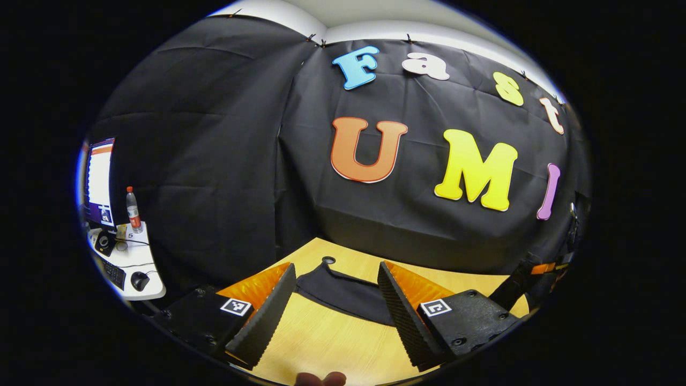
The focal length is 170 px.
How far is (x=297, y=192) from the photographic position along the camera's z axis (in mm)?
826

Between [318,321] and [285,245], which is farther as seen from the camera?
[285,245]

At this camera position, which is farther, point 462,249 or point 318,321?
point 462,249

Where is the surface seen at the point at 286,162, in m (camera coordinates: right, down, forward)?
(-0.275, -0.195, 0.806)

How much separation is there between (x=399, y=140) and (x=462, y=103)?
36.2 cm

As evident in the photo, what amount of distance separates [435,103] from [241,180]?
0.930 metres

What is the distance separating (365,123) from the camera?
671mm

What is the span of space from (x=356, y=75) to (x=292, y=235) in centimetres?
101.7

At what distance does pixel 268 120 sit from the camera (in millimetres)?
697

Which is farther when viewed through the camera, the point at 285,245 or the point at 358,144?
the point at 285,245

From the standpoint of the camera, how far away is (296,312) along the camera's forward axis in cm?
32.8

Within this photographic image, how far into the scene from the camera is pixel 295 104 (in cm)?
73.5

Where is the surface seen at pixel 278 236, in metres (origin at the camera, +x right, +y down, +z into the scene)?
(-0.358, 0.257, 0.897)

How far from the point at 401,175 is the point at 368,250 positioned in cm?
39.4

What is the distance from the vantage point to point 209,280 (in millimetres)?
616

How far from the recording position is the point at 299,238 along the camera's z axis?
0.888 m

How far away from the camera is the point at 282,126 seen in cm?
76.5

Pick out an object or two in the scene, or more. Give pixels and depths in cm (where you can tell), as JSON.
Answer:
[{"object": "keyboard", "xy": [114, 274]}, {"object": "monitor", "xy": [100, 182]}, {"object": "bottle", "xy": [133, 210]}, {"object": "mouse", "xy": [140, 279]}, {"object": "side desk", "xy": [140, 257]}, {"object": "jeans", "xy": [343, 294], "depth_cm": 43.1}]
